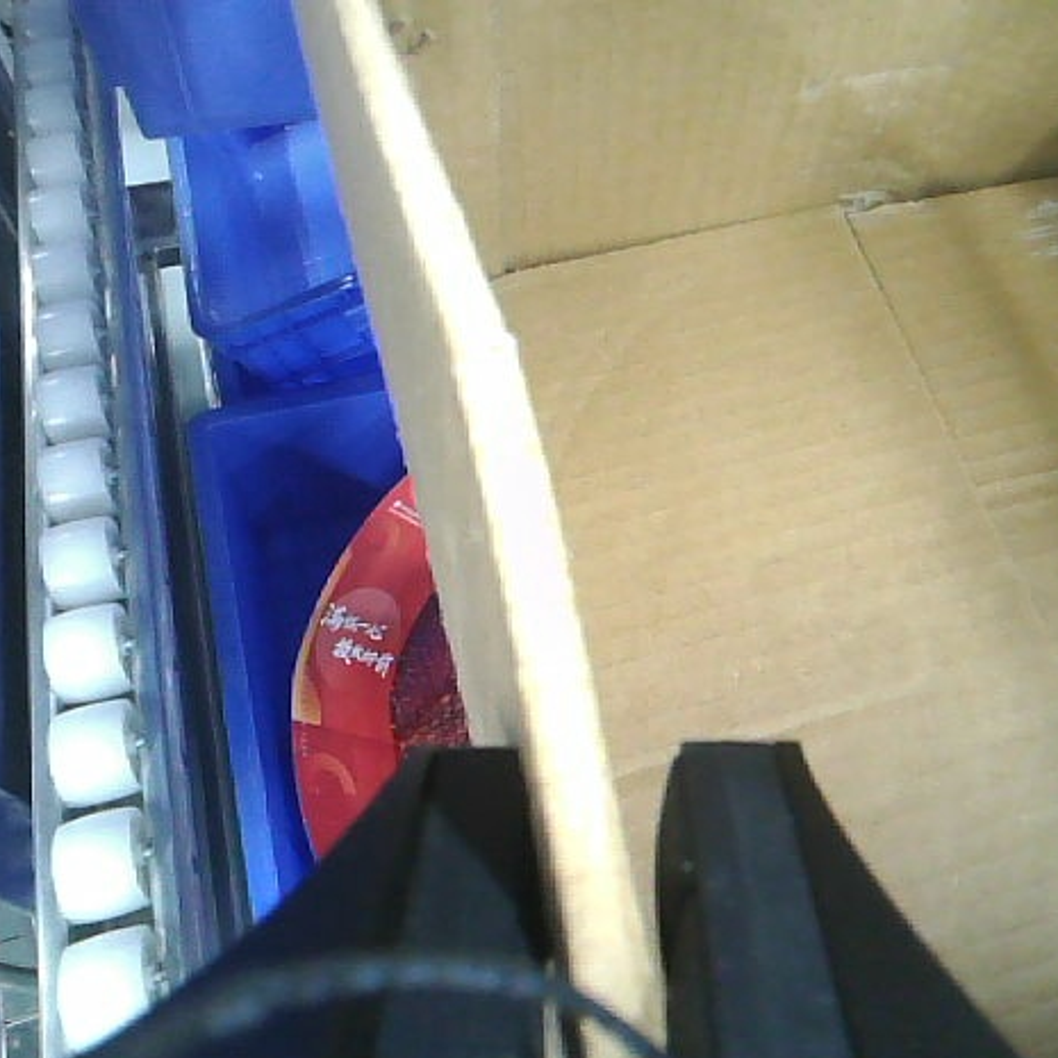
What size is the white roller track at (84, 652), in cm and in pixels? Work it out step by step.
True size ≈ 3.3 cm
Edges: (78, 611), (91, 698)
Apparent size = √((91 − 78)² + (698 − 611)²) = 88 px
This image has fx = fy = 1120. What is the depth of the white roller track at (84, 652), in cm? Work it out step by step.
Distance = focal length × true size / apparent size = 1120 × 3.3 / 88 = 42.0 cm
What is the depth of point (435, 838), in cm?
9.4
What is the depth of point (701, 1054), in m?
0.075
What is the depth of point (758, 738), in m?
0.287
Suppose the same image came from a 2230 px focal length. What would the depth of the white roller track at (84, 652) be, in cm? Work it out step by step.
Distance = focal length × true size / apparent size = 2230 × 3.3 / 88 = 83.6 cm
